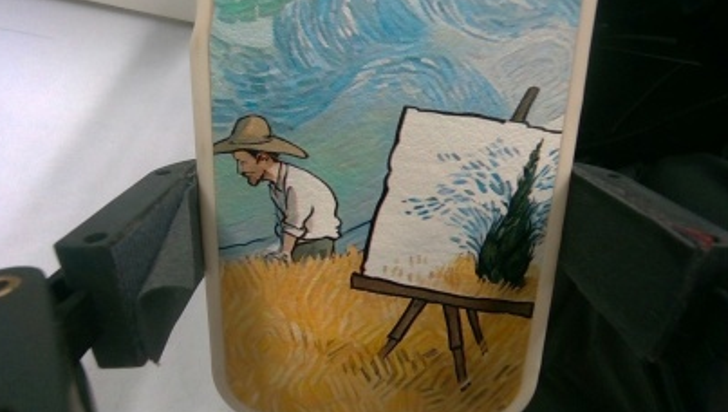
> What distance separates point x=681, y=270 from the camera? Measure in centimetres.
6.1 centimeters
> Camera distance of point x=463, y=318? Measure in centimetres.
8.8 centimeters
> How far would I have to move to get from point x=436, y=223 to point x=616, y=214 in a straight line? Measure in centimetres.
3.4 centimeters
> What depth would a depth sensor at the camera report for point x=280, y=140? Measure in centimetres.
8.0 centimeters
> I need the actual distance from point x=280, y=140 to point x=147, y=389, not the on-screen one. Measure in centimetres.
9.5 centimeters
